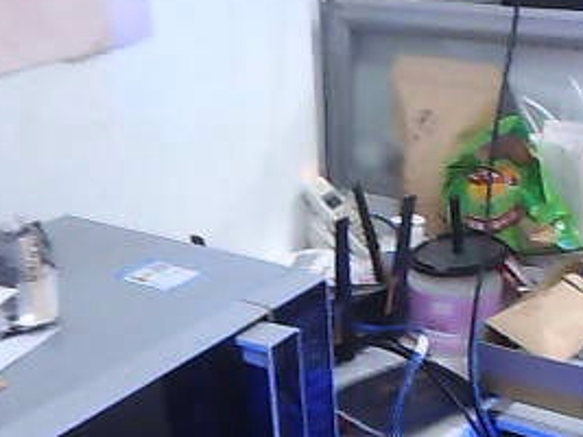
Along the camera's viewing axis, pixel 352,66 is 1.64 m out.
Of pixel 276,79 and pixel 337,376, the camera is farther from pixel 276,79.
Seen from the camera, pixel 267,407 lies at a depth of 0.75 m.
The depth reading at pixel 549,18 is 1.38 m.
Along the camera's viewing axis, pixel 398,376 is 1.11 m out.
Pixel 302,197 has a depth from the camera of 1.51 m.
